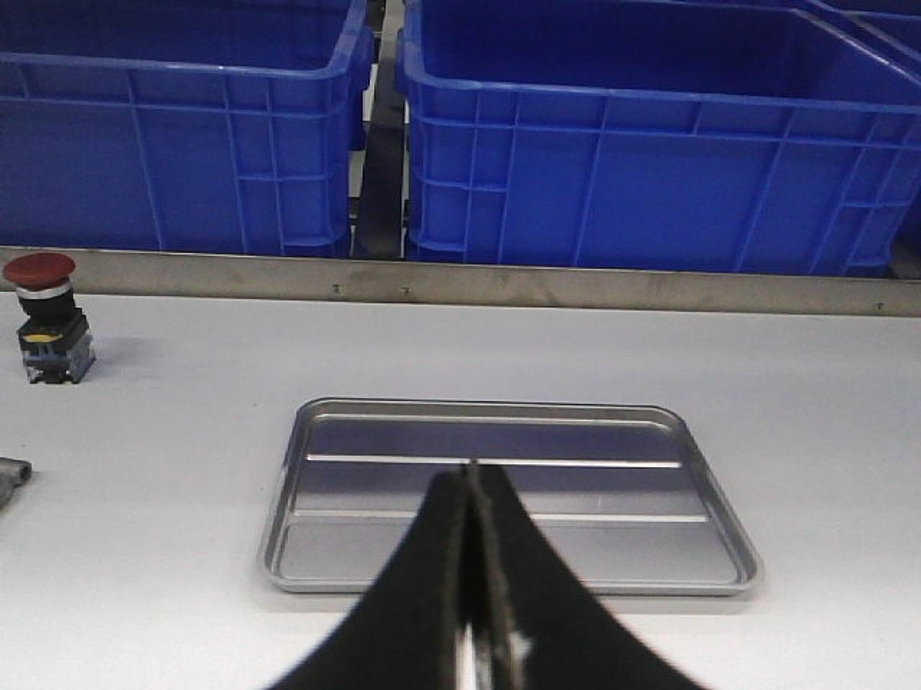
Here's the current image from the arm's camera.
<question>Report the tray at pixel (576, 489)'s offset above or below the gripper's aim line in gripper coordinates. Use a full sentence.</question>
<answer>The up/down move of the end effector in its own frame that lines it up with the tray at pixel (576, 489) is 5.9 inches down.</answer>
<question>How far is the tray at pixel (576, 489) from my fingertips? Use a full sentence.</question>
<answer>From the end effector fingertips to the tray at pixel (576, 489) it is 11.3 inches.</answer>
